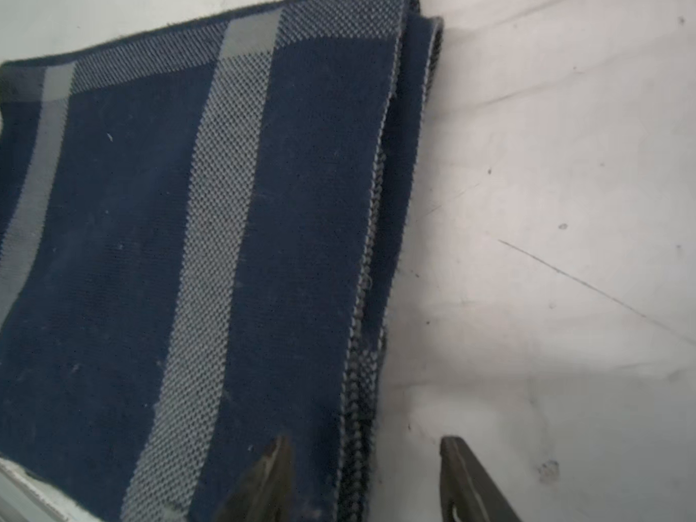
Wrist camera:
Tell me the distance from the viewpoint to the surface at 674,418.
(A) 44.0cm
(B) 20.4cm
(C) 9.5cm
C
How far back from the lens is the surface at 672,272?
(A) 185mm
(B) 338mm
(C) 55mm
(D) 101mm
D
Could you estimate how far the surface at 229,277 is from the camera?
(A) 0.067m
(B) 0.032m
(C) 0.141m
C
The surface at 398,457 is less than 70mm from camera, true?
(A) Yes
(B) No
B
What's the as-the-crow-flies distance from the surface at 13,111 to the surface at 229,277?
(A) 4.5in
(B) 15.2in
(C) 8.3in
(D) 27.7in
C
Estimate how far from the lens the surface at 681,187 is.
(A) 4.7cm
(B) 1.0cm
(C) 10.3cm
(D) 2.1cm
C
